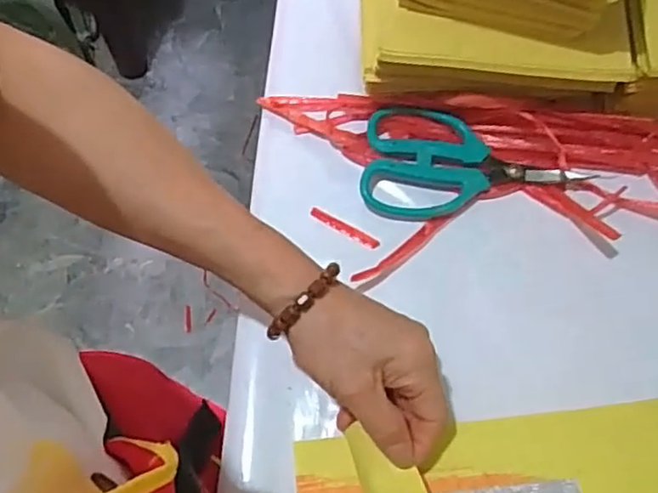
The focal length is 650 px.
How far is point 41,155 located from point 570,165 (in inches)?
13.16

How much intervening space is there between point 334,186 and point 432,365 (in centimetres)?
17.5

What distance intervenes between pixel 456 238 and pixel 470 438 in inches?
5.14

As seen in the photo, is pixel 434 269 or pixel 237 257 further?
pixel 434 269

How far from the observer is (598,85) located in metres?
0.425

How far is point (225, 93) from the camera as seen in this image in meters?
1.616

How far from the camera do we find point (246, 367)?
0.411 meters

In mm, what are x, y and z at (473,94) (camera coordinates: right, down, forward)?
(98, -103, 443)

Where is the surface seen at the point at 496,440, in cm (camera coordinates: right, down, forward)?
(9.7, 11.2, 37.8)

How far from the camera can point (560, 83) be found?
16.79 inches

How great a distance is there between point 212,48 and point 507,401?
1441 mm

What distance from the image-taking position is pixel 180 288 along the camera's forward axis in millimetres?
1368

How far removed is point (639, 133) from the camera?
444 mm

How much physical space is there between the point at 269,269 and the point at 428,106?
0.634ft

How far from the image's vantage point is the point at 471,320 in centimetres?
42.6

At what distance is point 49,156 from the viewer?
0.314m

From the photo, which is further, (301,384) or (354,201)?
(354,201)

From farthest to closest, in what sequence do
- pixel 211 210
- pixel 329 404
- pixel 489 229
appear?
1. pixel 489 229
2. pixel 329 404
3. pixel 211 210

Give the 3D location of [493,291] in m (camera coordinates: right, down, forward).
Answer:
(0.109, 0.030, 0.433)

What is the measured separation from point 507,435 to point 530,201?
15.8 centimetres

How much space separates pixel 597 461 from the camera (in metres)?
0.371

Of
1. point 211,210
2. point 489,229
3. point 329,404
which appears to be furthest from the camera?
point 489,229
